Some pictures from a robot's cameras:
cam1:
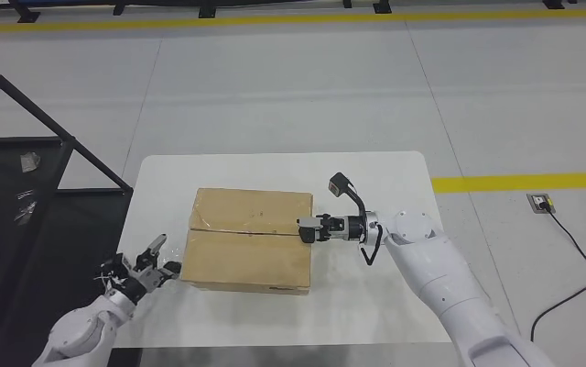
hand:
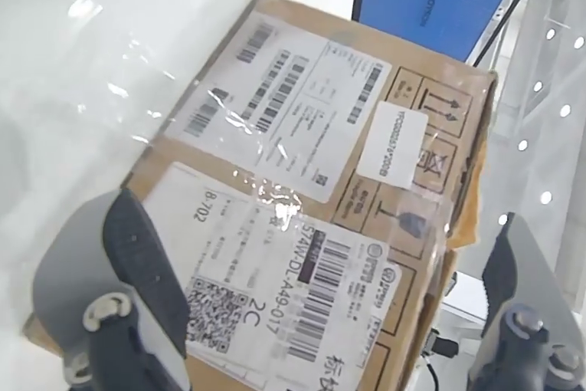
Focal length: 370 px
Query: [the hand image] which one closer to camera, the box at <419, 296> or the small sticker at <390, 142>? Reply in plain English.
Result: The box is closer to the camera.
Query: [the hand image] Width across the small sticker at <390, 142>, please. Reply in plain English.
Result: Approximately 0.030 m.
